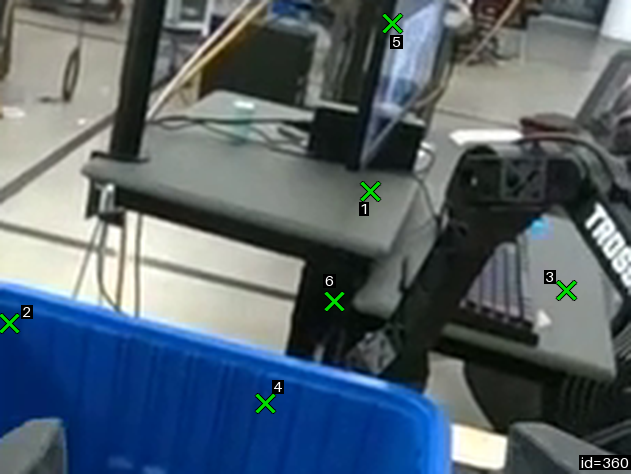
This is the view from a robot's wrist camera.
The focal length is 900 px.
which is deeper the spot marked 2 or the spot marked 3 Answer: the spot marked 3
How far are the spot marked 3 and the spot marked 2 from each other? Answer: ~3.0 ft
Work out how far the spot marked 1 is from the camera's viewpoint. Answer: ~4.5 ft
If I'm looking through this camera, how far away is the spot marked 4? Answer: ~2.5 ft
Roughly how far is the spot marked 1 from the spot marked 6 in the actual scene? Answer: ~0.7 ft
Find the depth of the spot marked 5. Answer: ~4.0 ft
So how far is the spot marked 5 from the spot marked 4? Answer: ~2.1 ft
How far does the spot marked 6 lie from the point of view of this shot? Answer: ~4.0 ft
